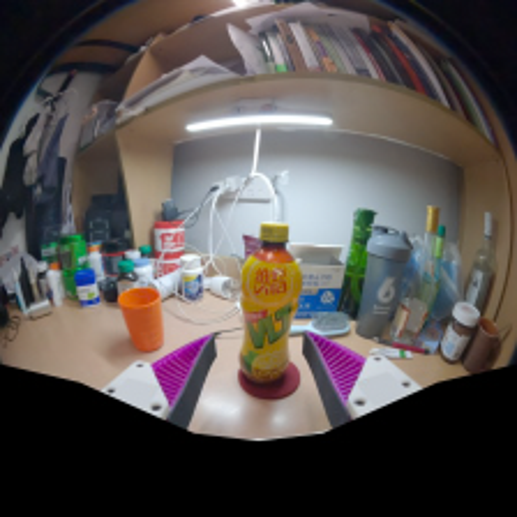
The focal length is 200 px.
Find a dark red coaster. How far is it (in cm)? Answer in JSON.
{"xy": [271, 381], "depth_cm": 23.0}
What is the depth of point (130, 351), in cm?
26.2
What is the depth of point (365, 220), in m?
0.39
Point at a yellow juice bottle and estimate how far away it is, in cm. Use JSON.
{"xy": [268, 303], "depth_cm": 17.8}
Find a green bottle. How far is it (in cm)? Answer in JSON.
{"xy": [358, 255], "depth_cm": 40.3}
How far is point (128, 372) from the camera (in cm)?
7.5
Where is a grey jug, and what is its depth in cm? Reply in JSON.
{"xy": [388, 287], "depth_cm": 31.0}
